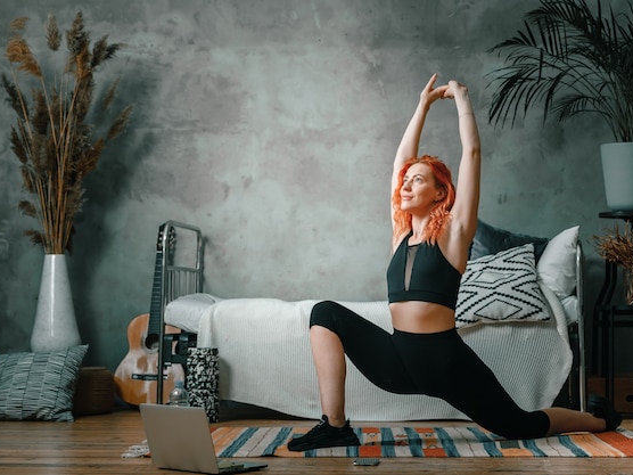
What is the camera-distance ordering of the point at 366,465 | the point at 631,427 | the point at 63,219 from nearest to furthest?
1. the point at 366,465
2. the point at 631,427
3. the point at 63,219

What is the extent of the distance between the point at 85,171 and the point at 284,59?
1199 mm

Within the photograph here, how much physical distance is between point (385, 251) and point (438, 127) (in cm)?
71

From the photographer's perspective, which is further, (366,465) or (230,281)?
(230,281)

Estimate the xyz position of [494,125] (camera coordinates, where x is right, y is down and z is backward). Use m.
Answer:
(0.94, -0.59, -4.74)

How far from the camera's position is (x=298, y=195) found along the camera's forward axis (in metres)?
4.83

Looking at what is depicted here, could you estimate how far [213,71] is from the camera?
4.88 metres

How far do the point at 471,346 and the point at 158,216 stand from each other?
6.29 feet

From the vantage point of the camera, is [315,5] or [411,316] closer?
[411,316]

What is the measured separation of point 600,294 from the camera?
4.38 metres

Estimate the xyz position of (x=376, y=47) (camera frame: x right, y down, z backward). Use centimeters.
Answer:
(32, -101, -483)

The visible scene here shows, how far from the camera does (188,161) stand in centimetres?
487

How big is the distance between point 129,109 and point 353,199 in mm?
1252

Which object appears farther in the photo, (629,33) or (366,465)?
(629,33)

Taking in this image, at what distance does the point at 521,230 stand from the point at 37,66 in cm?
259

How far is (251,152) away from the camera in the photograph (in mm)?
4857

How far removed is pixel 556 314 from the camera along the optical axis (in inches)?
150

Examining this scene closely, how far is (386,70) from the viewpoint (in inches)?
190

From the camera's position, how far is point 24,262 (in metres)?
4.85

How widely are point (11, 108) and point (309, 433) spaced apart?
2914 millimetres

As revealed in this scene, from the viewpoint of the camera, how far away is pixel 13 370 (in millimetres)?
4135

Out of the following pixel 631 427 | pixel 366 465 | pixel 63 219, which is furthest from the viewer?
pixel 63 219

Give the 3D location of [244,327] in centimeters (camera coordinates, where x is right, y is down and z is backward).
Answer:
(-31, 39, -392)
